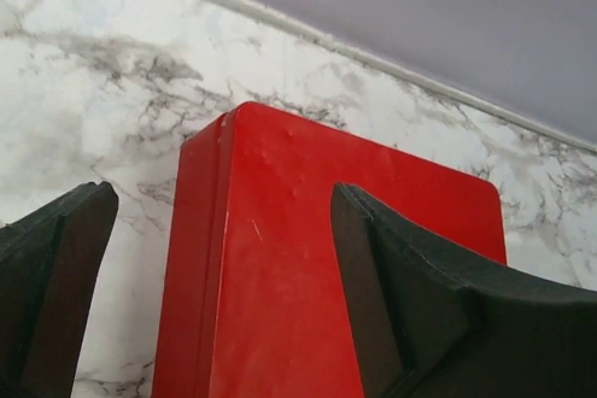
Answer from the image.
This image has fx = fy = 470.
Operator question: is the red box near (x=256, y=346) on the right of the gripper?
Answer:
yes
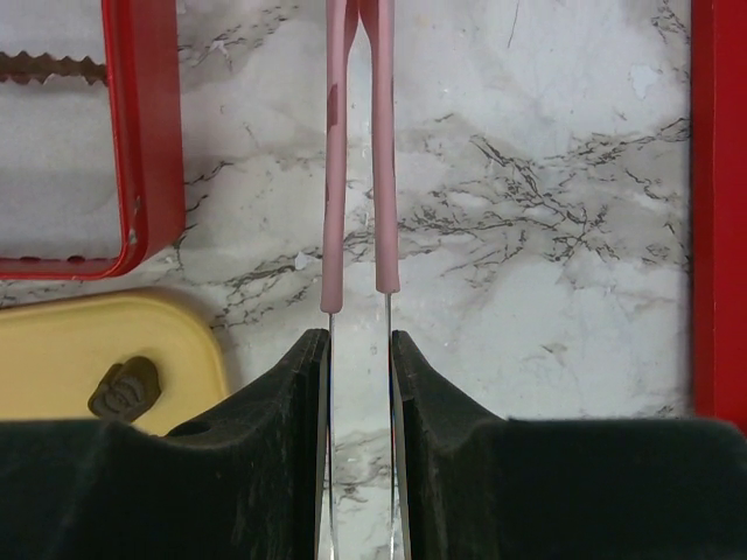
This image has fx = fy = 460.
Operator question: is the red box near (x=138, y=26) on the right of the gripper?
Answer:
no
